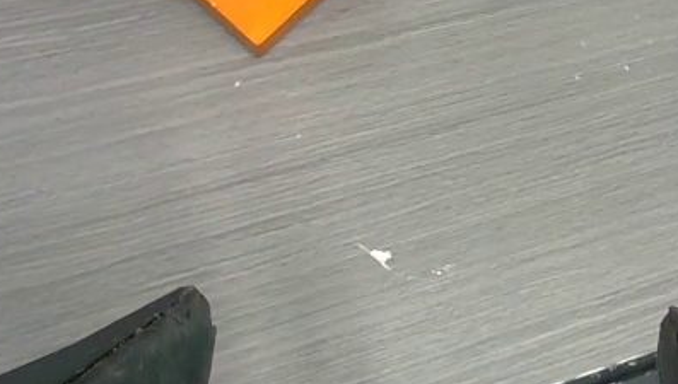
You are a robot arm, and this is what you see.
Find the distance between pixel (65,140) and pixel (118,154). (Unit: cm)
I'd say 3 centimetres.
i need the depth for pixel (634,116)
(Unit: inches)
About 17 inches from the camera.
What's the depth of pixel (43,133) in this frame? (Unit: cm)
Somewhere near 43 centimetres.
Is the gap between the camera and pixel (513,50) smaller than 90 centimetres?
yes
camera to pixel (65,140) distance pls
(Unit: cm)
Approximately 43 centimetres.
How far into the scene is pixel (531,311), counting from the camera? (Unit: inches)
About 16 inches.
